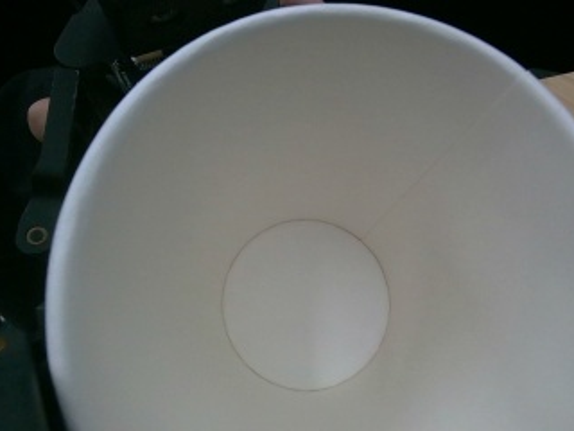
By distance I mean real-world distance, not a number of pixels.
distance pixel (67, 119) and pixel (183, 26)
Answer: 4.6 centimetres
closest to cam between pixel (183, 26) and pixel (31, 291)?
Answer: Pixel (183, 26)
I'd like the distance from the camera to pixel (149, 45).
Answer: 12.6 centimetres
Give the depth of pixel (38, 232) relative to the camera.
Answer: 11.3 centimetres
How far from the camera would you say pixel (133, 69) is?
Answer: 12.9 centimetres
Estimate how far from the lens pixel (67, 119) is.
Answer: 12.0 centimetres
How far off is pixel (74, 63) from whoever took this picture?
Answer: 12.4 centimetres
